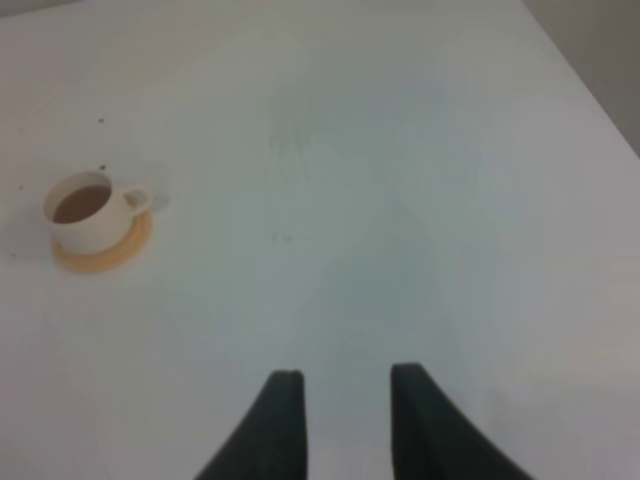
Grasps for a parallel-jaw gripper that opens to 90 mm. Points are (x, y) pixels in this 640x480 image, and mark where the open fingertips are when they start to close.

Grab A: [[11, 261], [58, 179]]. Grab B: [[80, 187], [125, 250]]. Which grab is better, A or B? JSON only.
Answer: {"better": "B", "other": "misses"}

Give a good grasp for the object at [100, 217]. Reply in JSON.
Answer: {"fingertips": [[84, 266], [132, 181]]}

